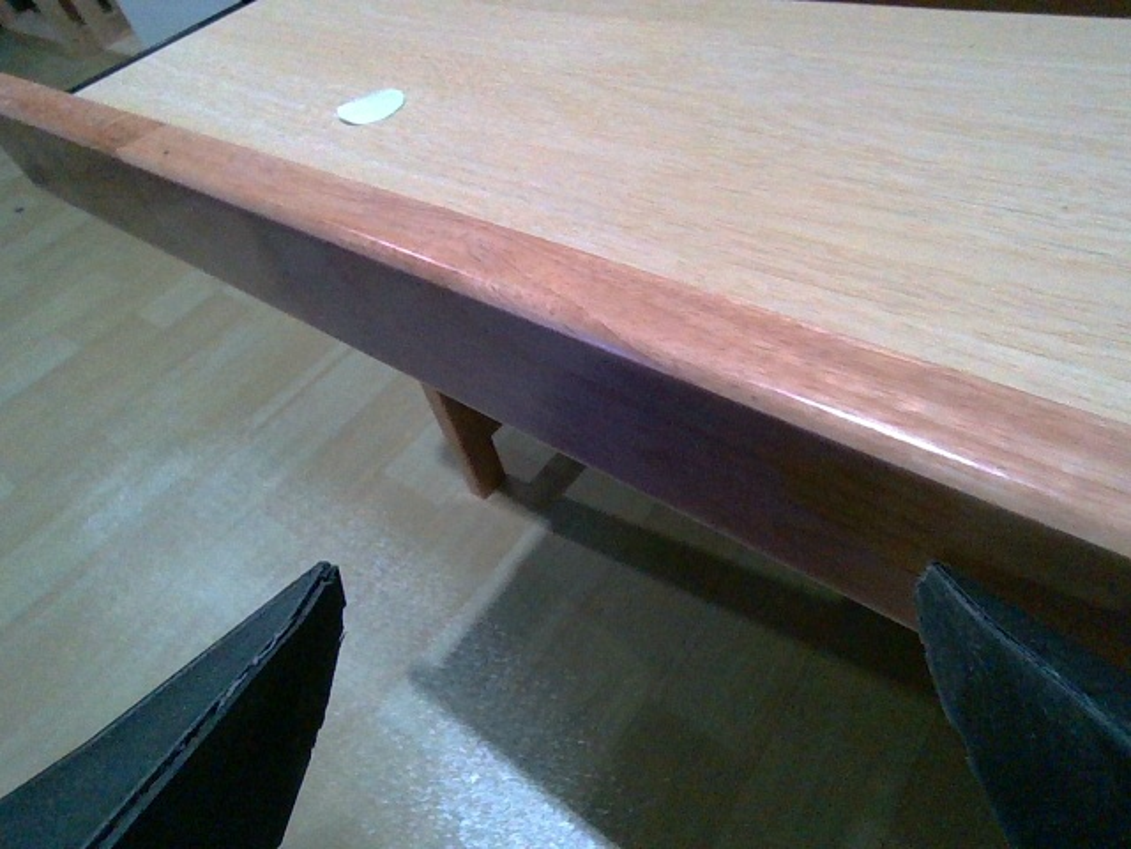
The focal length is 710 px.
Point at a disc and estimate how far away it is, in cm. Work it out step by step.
Location: (368, 107)
Opposite edges: (339, 119), (403, 97)
Size in pixels = sqrt((403 - 339)^2 + (119 - 97)^2) = 68 px
True size ≈ 2.4 cm
Depth = focal length * true size / size in pixels = 710 * 2.4 / 68 = 25.1 cm
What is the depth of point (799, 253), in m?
0.160
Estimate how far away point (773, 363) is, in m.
0.113
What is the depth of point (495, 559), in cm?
91.5
